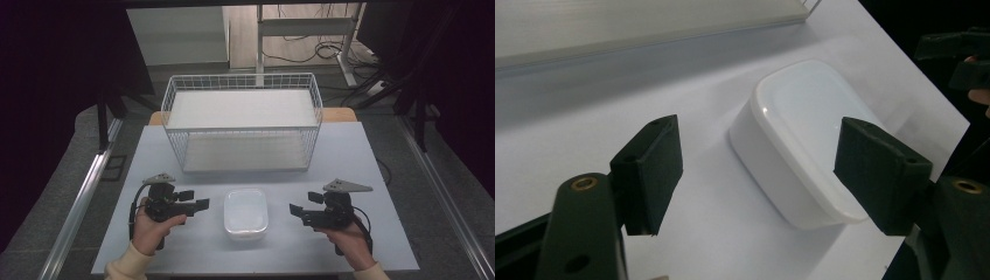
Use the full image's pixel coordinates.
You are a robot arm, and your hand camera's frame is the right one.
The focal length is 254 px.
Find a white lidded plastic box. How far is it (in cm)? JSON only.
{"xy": [805, 135], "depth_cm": 17.8}
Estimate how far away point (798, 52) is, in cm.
34.1
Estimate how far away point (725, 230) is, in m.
0.188
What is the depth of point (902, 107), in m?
0.403
